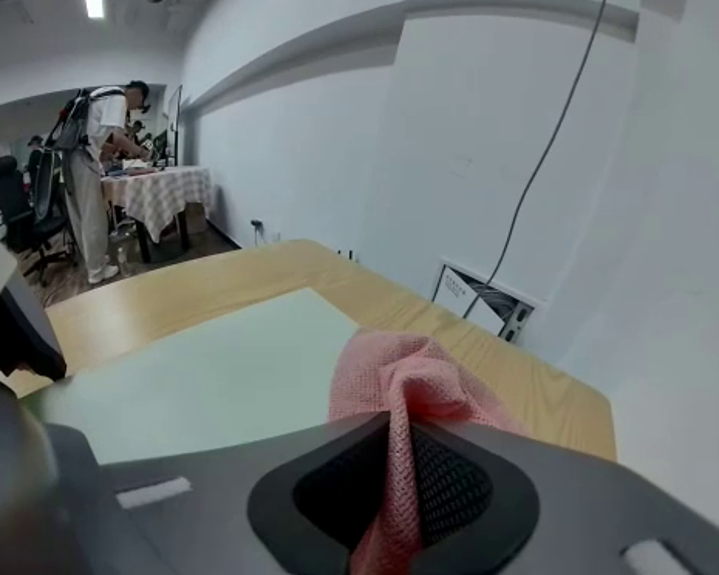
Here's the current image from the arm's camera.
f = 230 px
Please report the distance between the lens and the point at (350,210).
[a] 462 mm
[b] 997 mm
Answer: b
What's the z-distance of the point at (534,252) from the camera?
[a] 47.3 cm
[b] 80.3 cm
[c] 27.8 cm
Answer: a
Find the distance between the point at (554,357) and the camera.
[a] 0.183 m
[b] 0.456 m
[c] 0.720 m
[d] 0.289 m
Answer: b
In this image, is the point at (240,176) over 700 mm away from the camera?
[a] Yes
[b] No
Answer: a
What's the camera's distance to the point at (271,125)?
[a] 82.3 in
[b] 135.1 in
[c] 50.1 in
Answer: c
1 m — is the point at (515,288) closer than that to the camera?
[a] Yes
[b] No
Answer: a
